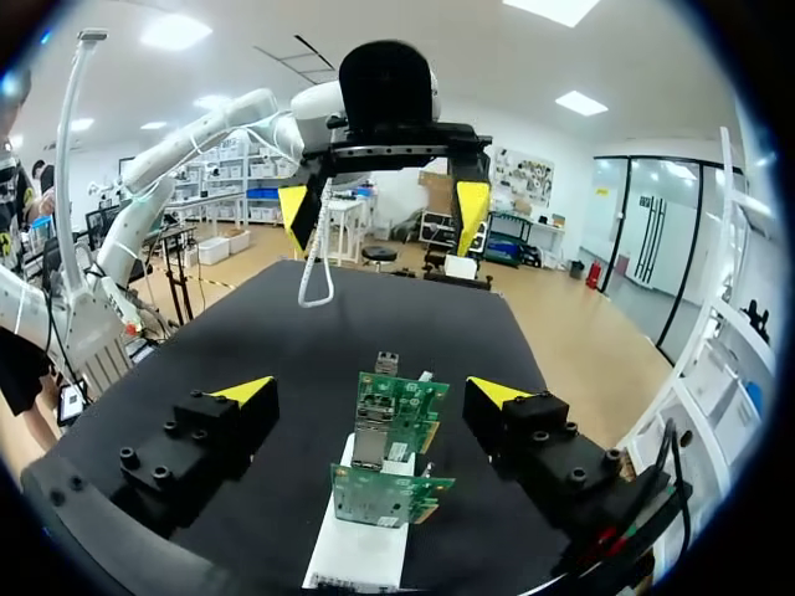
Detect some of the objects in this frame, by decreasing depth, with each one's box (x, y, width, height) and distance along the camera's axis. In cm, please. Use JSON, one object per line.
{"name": "cardboard box", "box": [419, 171, 34, 44], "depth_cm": 363.1}
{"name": "black trash can", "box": [570, 261, 15, 18], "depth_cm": 355.6}
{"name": "red fire extinguisher", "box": [586, 262, 16, 27], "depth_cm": 320.3}
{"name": "white plastic bin", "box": [229, 230, 22, 25], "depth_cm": 300.0}
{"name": "white plastic bin", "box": [199, 237, 31, 29], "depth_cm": 256.2}
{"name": "black round stool", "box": [361, 246, 37, 26], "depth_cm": 223.4}
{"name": "green circuit board", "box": [357, 372, 93, 90], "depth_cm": 19.2}
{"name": "green circuit board", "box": [332, 464, 123, 64], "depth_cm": 12.4}

